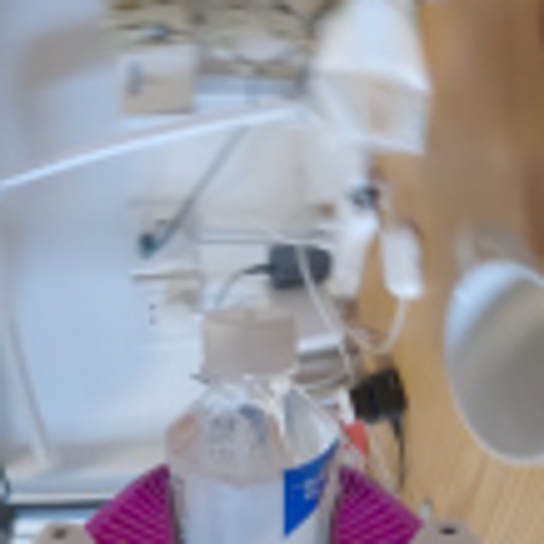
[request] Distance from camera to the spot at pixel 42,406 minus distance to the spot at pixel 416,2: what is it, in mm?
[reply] About 211 mm
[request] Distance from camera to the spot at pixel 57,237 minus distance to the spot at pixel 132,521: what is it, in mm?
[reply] About 377 mm
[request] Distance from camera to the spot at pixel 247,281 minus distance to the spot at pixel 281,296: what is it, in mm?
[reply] About 79 mm
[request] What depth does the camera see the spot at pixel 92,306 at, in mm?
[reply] About 502 mm
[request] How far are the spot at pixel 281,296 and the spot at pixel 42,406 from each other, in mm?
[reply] About 356 mm
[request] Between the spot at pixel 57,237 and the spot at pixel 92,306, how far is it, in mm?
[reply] About 96 mm
